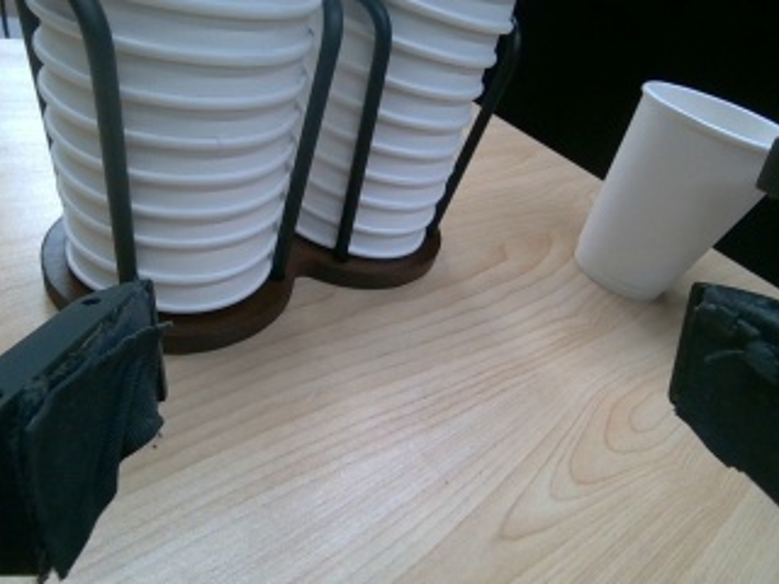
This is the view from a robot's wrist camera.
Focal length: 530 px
the white paper cup @ (680, 193) major axis length ... 13cm.
the holder depth ... 20cm.
distance from camera to the white paper cup @ (680, 193) ... 28cm.
